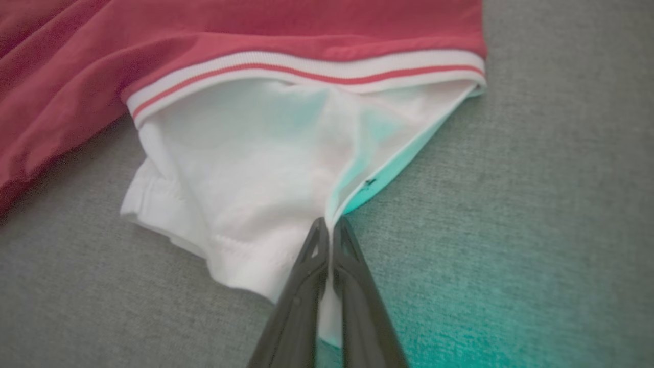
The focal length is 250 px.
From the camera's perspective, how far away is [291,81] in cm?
10.1

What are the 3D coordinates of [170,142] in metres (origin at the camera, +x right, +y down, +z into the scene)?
(-0.065, -0.026, 0.104)

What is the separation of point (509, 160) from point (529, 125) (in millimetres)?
18

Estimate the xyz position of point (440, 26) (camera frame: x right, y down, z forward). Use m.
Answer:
(0.050, -0.080, 0.110)

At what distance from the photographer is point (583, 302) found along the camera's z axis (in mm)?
79

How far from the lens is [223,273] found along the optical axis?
93 millimetres

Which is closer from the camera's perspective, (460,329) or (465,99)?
(460,329)

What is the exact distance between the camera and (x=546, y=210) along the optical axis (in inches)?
3.46

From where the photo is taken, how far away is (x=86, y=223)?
11.3 cm

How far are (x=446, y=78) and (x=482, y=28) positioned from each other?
3.9 centimetres

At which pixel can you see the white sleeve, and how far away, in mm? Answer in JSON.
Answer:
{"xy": [245, 174], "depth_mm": 103}

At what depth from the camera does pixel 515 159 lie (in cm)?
9.4

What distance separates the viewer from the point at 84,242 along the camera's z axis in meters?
0.111

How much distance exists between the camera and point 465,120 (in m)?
0.101

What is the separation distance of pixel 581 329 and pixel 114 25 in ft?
0.764

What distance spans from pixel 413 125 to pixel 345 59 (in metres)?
0.042

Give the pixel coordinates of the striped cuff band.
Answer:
[306,66]

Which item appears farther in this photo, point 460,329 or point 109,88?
point 109,88
